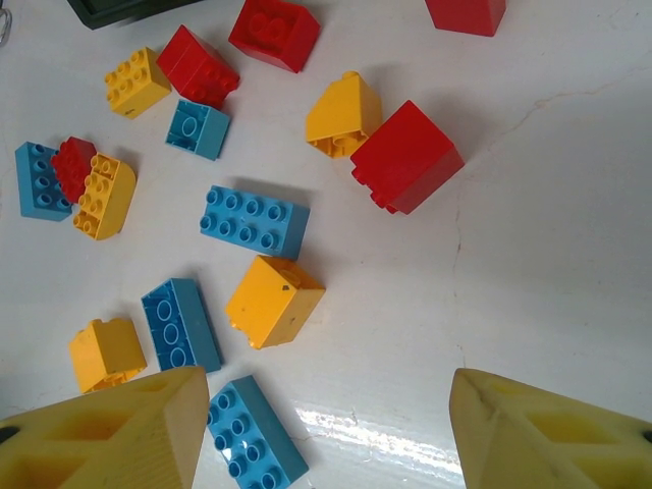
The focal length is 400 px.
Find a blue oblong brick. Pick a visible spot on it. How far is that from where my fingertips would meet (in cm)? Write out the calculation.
Where the fingertips would meet: at (329, 387), depth ≈ 9.4 cm
Blue oblong brick: at (181, 324), depth ≈ 25.3 cm
Forward = object depth − fingertip depth = 25.3 − 9.4 = 15.9 cm
Right of the fingertips ≈ -9.2 cm
Down from the fingertips ≈ 1.7 cm
Distance = √(forward² + right² + down²) = √(15.9² + (-9.2)² + 1.7²) = 18.4 cm
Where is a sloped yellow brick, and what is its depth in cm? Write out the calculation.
Pixel: (344, 114)
Edges: (314, 146), (372, 88)
Span in pixels = √((372 − 314)² + (146 − 88)²) = 82 px
Real span ≈ 4.2 cm
Depth = focal length × real span / span in pixels = 400 × 4.2 / 82 = 20.5 cm
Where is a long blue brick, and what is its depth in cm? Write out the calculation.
Pixel: (255, 220)
Edges: (247, 247), (260, 196)
Span in pixels = √((260 − 247)² + (247 − 196)²) = 53 px
Real span ≈ 3.1 cm
Depth = focal length × real span / span in pixels = 400 × 3.1 / 53 = 23.4 cm
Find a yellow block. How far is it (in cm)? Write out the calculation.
Pixel: (275, 301)
Edges: (247, 339), (297, 263)
Span in pixels = √((297 − 247)² + (339 − 263)²) = 91 px
Real span ≈ 5.0 cm
Depth = focal length × real span / span in pixels = 400 × 5.0 / 91 = 22.0 cm
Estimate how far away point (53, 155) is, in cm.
34.9
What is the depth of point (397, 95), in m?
0.219
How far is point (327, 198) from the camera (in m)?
0.233
